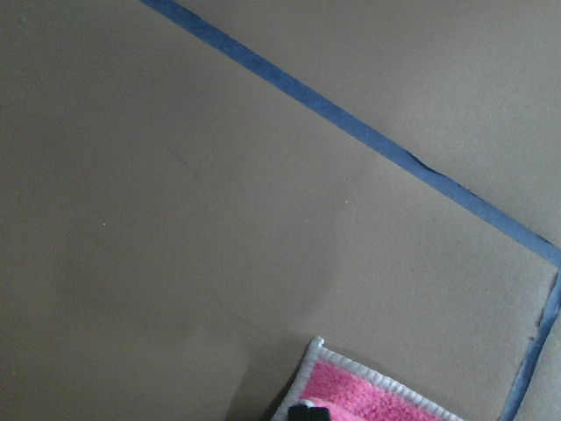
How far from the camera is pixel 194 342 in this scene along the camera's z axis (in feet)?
0.623

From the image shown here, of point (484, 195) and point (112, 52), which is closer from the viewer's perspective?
point (112, 52)

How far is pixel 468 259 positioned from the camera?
0.723 ft

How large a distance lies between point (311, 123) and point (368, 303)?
0.321 ft

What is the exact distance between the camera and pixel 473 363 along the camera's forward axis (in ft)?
0.697

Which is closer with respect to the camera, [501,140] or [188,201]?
[188,201]

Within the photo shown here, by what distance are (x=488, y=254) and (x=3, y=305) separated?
0.788ft

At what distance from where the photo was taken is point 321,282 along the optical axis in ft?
0.670

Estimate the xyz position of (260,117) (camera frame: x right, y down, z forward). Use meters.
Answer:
(-0.010, -0.050, 0.211)

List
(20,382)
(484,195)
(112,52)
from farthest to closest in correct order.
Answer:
1. (484,195)
2. (112,52)
3. (20,382)

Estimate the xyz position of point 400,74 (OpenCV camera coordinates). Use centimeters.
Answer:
(6.7, -7.8, 22.9)

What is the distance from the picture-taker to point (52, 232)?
0.186 metres

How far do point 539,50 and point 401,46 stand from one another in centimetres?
9.1

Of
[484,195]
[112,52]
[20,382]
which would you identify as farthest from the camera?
[484,195]

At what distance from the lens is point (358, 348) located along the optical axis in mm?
203

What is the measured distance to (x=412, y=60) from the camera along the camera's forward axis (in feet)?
0.760

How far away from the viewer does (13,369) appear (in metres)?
0.175

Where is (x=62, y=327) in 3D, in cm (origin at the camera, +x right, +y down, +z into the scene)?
(-9.7, 5.1, 18.1)

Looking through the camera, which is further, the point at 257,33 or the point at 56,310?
the point at 257,33

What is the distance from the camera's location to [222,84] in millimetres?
210

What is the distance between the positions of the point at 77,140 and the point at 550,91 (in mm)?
268

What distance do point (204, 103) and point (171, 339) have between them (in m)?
0.117

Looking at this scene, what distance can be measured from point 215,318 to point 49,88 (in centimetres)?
13.6
